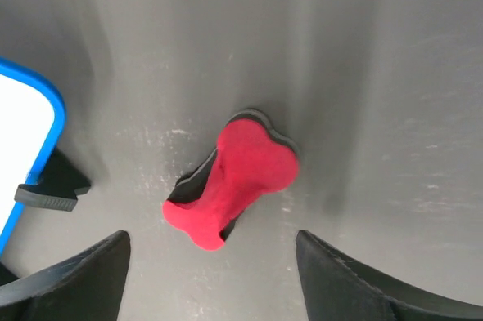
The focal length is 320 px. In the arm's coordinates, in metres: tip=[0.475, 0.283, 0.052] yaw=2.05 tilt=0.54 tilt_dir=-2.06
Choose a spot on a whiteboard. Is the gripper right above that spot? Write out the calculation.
Whiteboard: pixel (11, 109)
Going straight down, the gripper lands at: (218, 228)
Error right in the image ≈ -0.096 m
Error up in the image ≈ 0.053 m
Image right, in the arm's axes = (cos(yaw), sin(yaw)) = (cos(2.05), sin(2.05)) = (-0.461, 0.887)
Image up, in the arm's axes = (-sin(yaw), cos(yaw)) = (-0.887, -0.461)
Move = error right · image right + error up · image up = -0.096 · (-0.461, 0.887) + 0.053 · (-0.887, -0.461) = (-0.003, -0.110) m
Goal = tip + move = (0.475, 0.283) + (-0.003, -0.110) = (0.472, 0.173) m
Length of the move = √((-0.003)² + (-0.110)²) = 0.110 m
Lined up (within 0.02 m)? 0.110 ≥ 0.02, so no
